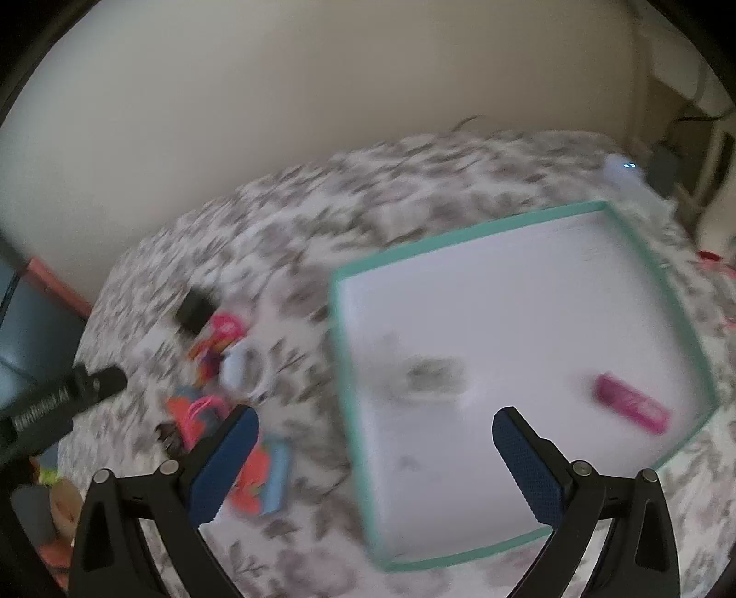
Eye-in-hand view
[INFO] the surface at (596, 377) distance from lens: 6 in
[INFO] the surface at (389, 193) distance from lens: 12 in
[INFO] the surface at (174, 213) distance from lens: 21 in
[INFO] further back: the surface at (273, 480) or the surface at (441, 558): The surface at (273, 480)
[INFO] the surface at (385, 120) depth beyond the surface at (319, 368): 6 in
